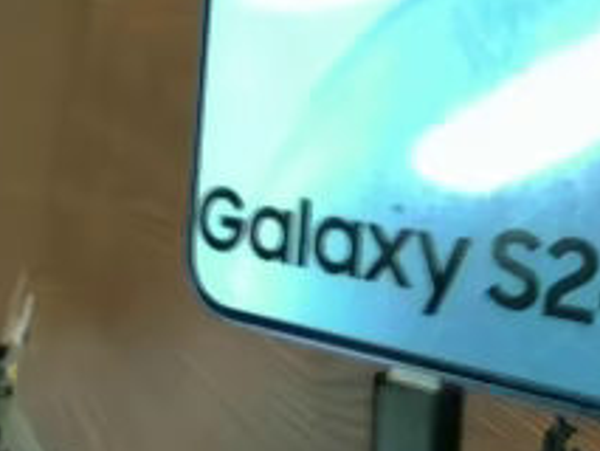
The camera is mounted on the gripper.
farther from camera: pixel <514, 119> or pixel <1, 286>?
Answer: Pixel <1, 286> is more distant.
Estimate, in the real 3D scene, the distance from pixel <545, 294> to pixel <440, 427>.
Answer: My estimate is 0.024 m.
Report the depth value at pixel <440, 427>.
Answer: 0.114 m from the camera.
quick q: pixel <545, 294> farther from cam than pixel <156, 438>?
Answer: nope
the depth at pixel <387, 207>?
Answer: The depth is 0.113 m.
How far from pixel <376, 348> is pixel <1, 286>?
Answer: Roughly 0.818 m in a straight line.
